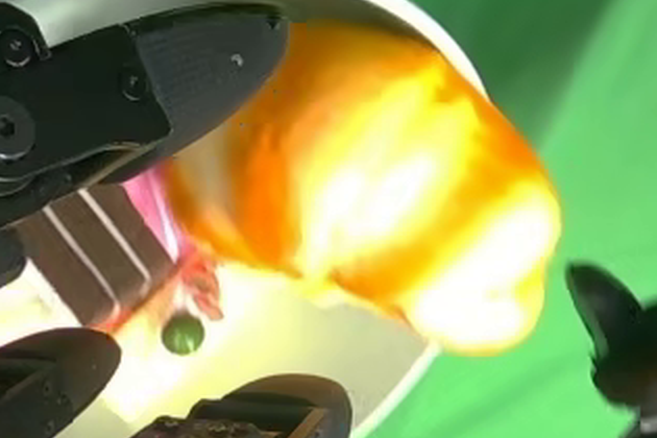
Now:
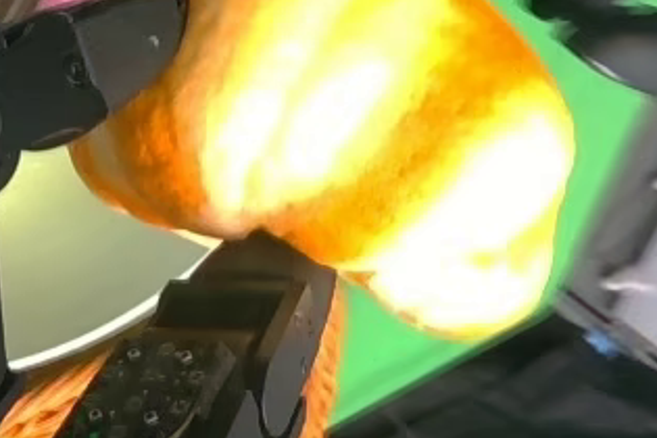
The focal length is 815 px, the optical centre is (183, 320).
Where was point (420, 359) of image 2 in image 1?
out of view
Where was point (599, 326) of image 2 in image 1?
out of view
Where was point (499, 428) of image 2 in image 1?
out of view
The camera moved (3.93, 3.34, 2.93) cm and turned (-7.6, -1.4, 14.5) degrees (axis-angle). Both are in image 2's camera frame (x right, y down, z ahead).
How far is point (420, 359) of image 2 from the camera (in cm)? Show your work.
Same point in image 1: out of view, so can't triangulate
Depth by eye ≈ 58.7 cm
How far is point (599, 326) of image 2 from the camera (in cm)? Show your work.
Same point in image 1: out of view, so can't triangulate
Depth by eye ≈ 104.7 cm
